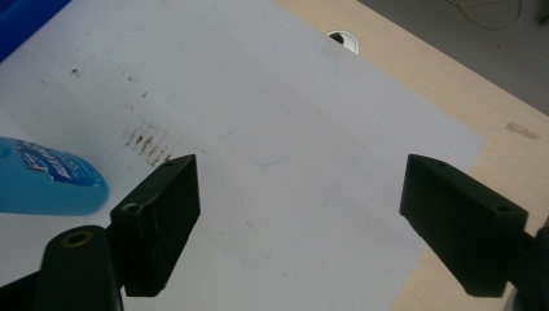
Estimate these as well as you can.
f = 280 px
What depth would a depth sensor at the camera report for the point at column 350, row 90 (centimeters)? Just the number. Answer: 37
Find the depth of the point at column 34, row 197. Use centimeters. Just the number. Answer: 24
Range to the point at column 30, row 77 (centimeters)? Just the number. Answer: 37
